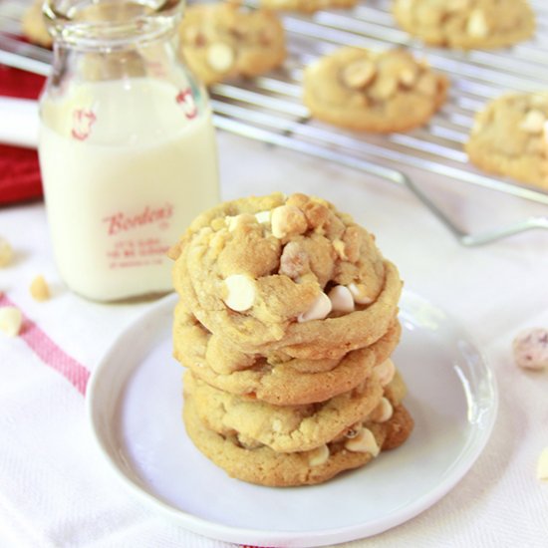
From where the picture was taken, the stack of cookies is about 17 inches away.
Looking through the camera, the white chocolate chip at column 239, row 292 is about 17 inches away.
Between the cookie at column 286, row 277 and the white milk, the one that lies farther from the camera is the white milk.
